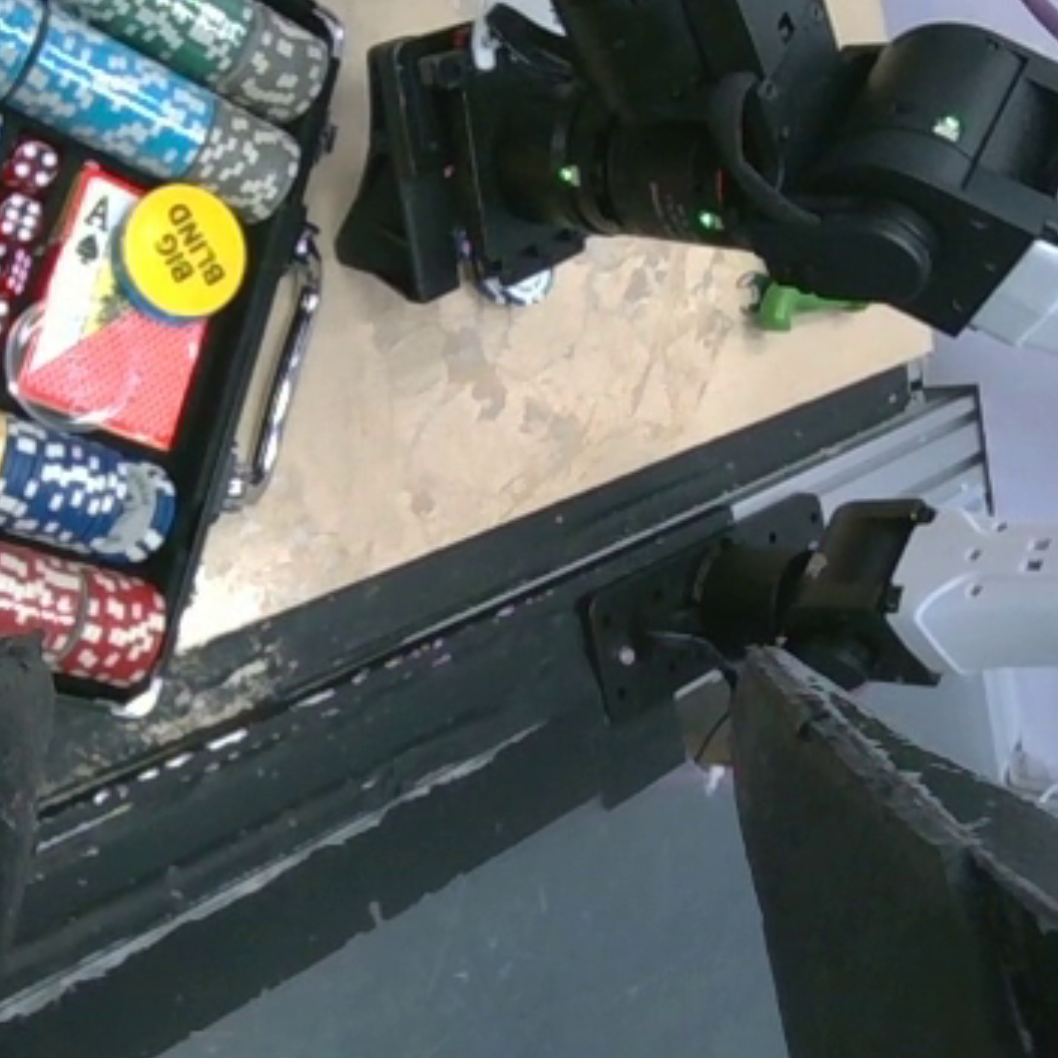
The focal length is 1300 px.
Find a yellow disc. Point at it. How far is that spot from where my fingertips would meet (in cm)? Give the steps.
Where the fingertips would meet: pixel (391, 665), depth ≈ 14.8 cm
Yellow disc: pixel (181, 244), depth ≈ 48.8 cm
Ahead = object depth − fingertip depth = 48.8 − 14.8 = 34.0 cm
Right of the fingertips ≈ -9.8 cm
Down from the fingertips ≈ -10.3 cm
Total distance = √(ahead² + right² + down²) = √(34.0² + (-9.8)² + (-10.3)²) = 36.9 cm
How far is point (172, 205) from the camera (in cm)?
48.5
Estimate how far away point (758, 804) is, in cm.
13.3
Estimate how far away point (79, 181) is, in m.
0.47
